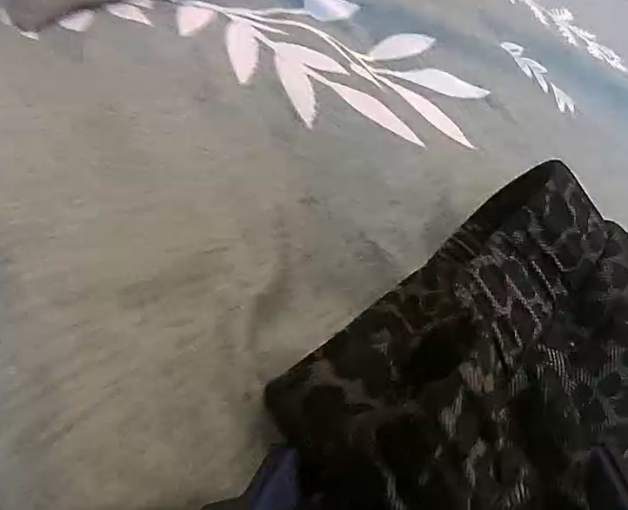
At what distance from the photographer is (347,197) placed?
19.2 cm

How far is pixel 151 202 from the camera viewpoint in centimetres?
15.1

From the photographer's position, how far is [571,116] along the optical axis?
0.994ft

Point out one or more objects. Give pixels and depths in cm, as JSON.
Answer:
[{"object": "pants", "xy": [522, 453], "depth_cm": 11.0}]

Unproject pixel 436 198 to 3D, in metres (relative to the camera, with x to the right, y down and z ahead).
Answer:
(0.048, -0.023, 0.210)

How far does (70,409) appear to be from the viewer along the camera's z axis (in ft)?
0.334

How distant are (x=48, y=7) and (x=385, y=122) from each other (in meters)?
0.155

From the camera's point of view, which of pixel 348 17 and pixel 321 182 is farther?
pixel 348 17

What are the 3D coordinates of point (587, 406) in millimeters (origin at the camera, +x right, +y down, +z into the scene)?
(73, 41, 127)

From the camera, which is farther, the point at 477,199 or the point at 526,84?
the point at 526,84

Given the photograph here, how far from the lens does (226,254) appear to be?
0.504 ft

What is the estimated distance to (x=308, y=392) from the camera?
114 millimetres

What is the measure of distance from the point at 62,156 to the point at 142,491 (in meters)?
0.098

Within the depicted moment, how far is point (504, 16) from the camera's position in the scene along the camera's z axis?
1.120 feet

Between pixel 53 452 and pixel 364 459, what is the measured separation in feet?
0.212

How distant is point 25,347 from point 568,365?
0.135 m

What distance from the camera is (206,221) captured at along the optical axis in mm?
157
